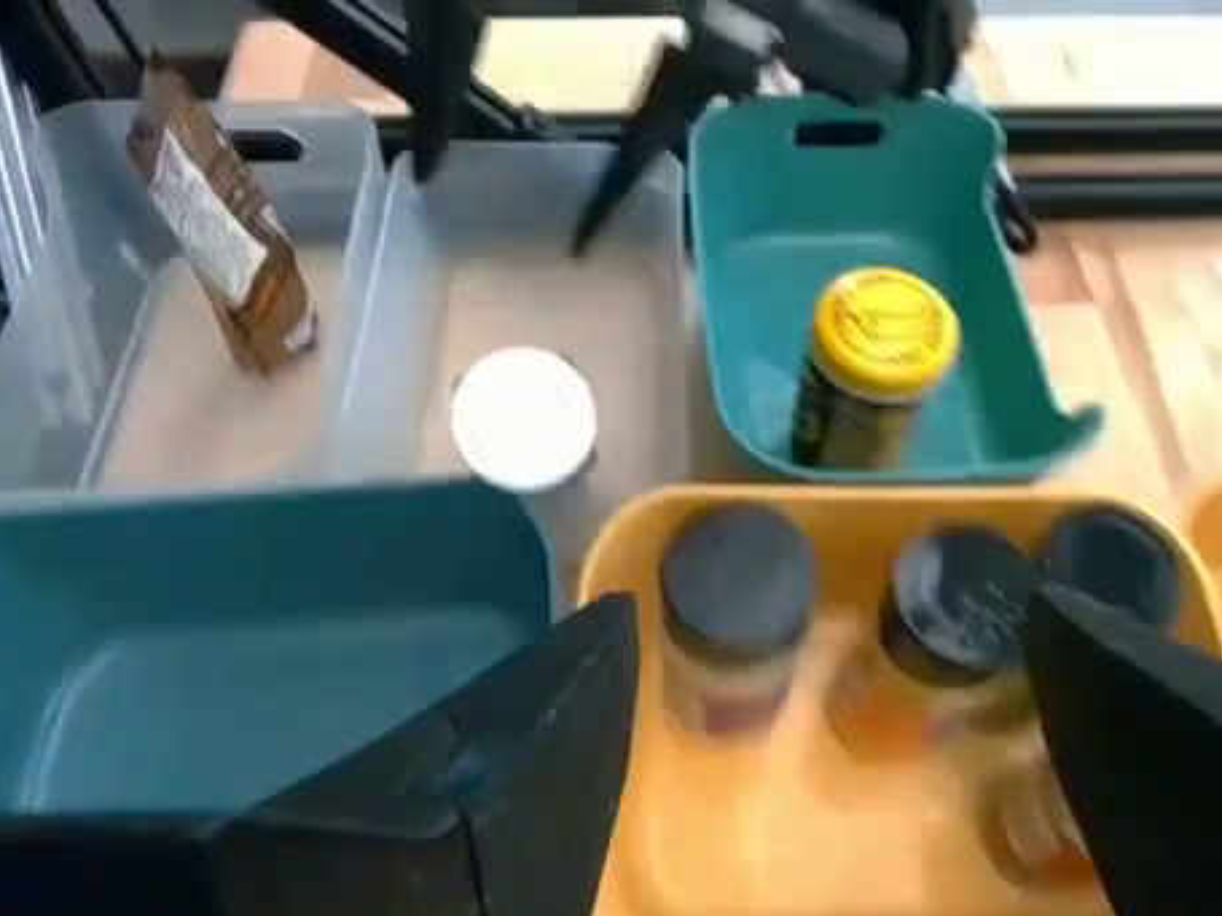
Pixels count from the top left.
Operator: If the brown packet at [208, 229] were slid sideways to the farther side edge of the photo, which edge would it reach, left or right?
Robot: right
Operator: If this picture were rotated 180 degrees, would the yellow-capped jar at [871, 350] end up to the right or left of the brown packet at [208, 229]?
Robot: left
